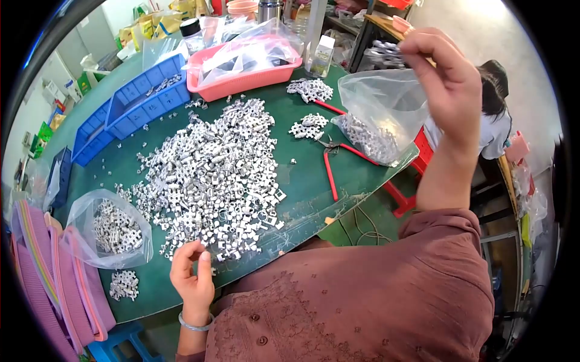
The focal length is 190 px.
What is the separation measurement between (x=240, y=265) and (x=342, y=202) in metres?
0.236

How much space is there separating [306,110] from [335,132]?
0.304 ft

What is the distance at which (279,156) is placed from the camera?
1.283 feet

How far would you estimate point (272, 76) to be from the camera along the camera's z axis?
17.04 inches

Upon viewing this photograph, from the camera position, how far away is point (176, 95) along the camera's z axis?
40.5 cm

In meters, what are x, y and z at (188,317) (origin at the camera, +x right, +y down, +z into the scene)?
(-0.153, 0.220, 0.209)

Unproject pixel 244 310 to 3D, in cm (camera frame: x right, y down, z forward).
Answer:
(-5.3, 17.5, 20.0)

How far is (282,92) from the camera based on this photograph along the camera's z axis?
461 mm

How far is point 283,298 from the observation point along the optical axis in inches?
8.05

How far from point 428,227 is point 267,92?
1.545 ft

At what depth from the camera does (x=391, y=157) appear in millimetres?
353

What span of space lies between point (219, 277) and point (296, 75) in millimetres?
570

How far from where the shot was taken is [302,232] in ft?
1.118

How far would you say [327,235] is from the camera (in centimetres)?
105.7

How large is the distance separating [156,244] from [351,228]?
102.1 centimetres

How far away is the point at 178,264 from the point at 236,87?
1.409 feet

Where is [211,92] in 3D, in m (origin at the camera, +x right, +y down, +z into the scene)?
(-0.196, -0.239, 0.435)

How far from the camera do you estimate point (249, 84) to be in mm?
433
